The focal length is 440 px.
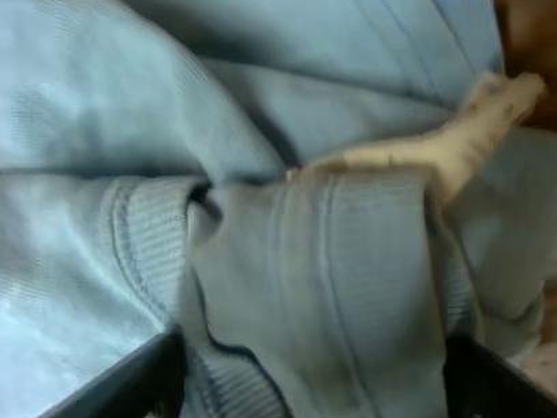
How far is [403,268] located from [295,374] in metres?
0.031

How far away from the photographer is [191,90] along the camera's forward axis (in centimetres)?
10.1

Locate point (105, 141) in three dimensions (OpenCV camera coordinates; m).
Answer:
(-0.044, -0.017, 0.115)

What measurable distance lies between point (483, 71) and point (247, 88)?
55mm

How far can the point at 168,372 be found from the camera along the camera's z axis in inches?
3.41

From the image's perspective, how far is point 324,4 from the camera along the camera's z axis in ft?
0.338

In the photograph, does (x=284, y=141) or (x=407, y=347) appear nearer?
(x=407, y=347)

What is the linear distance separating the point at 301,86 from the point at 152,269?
0.054 metres

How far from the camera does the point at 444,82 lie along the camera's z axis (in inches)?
3.89

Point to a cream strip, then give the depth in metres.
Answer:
[479,124], 0.088 metres

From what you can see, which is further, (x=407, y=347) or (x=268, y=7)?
(x=268, y=7)

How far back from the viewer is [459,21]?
94 millimetres

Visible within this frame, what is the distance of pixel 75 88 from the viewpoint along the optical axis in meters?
0.112

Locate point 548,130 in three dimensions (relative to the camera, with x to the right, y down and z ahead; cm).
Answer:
(6.3, -1.8, 9.8)

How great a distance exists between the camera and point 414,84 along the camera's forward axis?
10.1 cm

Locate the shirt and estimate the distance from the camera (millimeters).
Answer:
(288, 157), 107 millimeters

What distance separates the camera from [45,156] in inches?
4.70

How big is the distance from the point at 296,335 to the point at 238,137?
44 mm
